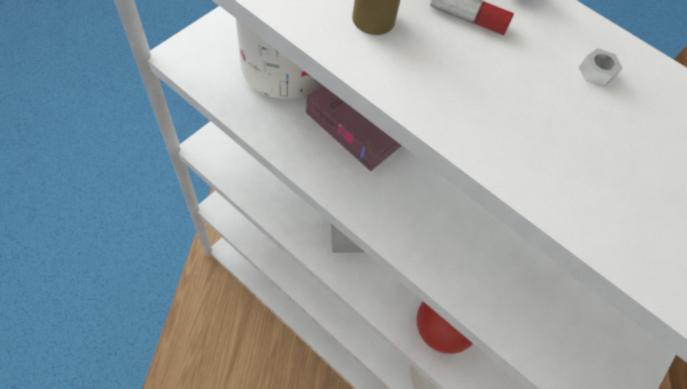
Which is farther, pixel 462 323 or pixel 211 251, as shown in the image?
pixel 211 251

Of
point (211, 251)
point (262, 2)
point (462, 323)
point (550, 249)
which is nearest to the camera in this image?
point (550, 249)

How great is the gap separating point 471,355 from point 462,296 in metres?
0.172

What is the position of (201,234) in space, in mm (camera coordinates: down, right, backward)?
(64, -228, -846)

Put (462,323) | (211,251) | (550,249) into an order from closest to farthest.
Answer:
(550,249), (462,323), (211,251)

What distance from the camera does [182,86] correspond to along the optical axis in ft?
1.596

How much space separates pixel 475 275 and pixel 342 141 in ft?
0.527

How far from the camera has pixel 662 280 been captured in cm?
26.0

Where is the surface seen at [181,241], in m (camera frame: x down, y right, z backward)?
(0.152, -0.532, -1.724)

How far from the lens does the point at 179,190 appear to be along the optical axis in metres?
1.809

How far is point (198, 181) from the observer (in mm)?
1833

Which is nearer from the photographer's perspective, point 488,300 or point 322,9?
point 322,9

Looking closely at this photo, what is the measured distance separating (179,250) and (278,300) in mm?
917

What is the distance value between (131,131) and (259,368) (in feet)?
4.344

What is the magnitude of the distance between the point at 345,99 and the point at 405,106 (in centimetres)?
3.7

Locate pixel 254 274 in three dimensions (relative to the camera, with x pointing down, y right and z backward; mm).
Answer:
(138, -153, -911)

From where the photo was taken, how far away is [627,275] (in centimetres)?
25.9

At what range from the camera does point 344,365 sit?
2.801 ft

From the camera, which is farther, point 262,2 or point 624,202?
point 262,2

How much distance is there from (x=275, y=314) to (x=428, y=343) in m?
0.414

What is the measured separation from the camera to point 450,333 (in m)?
0.510

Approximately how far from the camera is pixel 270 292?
35.38 inches

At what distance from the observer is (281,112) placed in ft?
1.587
